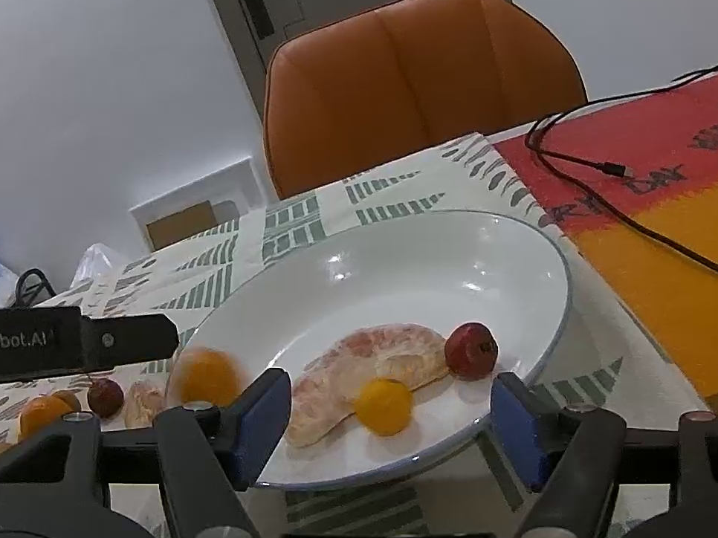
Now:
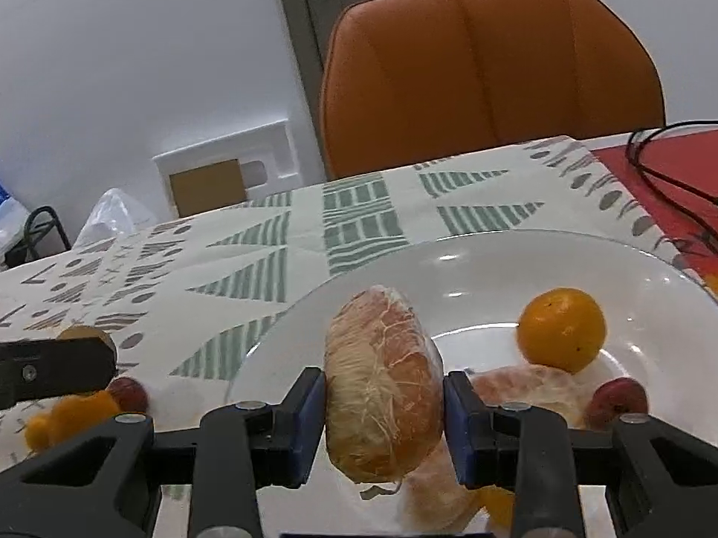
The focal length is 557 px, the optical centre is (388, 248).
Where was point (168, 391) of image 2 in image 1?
[132, 390]
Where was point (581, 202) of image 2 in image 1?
[476, 187]
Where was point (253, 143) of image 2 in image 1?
[222, 183]
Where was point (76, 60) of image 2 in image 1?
[45, 124]
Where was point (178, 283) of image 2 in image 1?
[145, 305]
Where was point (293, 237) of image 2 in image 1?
[238, 254]
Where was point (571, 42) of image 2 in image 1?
[489, 46]
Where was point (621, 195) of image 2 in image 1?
[505, 174]
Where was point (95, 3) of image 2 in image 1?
[56, 67]
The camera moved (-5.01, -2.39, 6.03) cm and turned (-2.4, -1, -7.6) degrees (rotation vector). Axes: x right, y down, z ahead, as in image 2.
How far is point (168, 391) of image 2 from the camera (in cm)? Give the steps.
In image 1: (132, 390)
Lens distortion: too large to triangulate
Depth by eye ~ 28.8 cm
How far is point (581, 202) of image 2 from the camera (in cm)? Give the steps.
In image 1: (476, 187)
Lens distortion: too large to triangulate
Depth by eye ~ 36.6 cm
